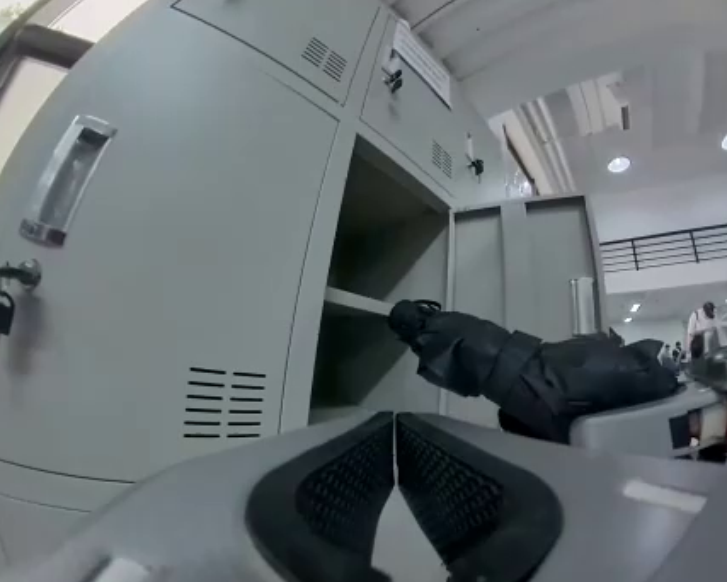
What distance is the spot at pixel column 564, row 281 from the camera at?
Answer: Approximately 33.6 centimeters.
Which object has the greater depth, the spot at pixel column 186, row 259 or the spot at pixel column 356, row 370?
Answer: The spot at pixel column 356, row 370.
Looking at this photo, what's the depth of the spot at pixel column 370, row 506?
Answer: Approximately 8.1 centimeters.
Compute the depth of the spot at pixel column 543, row 223 in camera coordinates.
Answer: Approximately 37.4 centimeters.
Report the depth value at the spot at pixel column 237, row 254.
Answer: Approximately 22.3 centimeters.
I need the actual distance from the spot at pixel column 543, row 223 to the spot at pixel column 370, row 506, not the on-screen one.
Answer: Approximately 47.1 centimeters.
Please compute the straight-line distance between the spot at pixel column 344, row 407 and the spot at pixel column 237, row 254.
Answer: Approximately 44.6 centimeters.
Checking: how far is the spot at pixel column 344, row 407 from my camera right now?
Answer: Approximately 55.1 centimeters.
